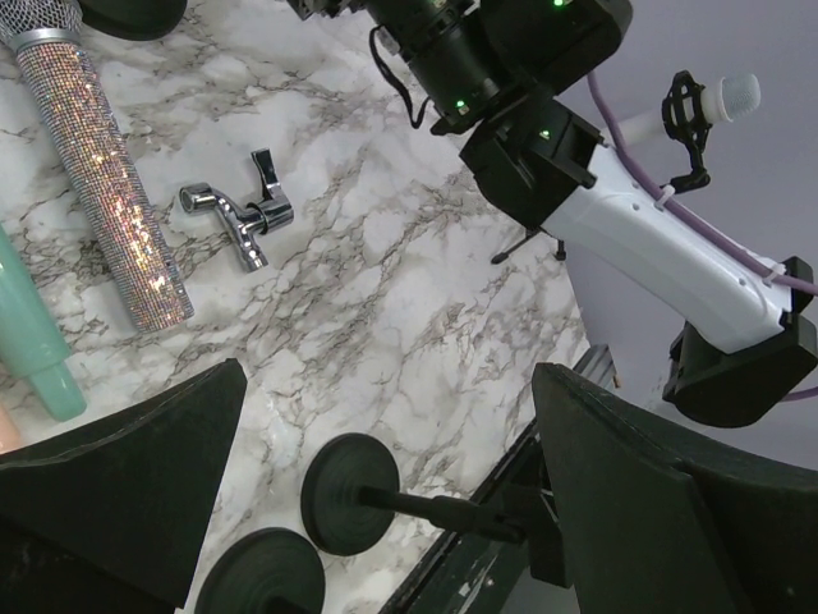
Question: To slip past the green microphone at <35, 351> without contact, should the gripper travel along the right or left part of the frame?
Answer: Right

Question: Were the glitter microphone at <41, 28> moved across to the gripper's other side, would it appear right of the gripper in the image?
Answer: Yes

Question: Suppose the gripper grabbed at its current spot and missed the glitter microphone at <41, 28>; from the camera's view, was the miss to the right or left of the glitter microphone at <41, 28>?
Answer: Right

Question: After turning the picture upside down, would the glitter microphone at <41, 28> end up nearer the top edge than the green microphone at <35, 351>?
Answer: No

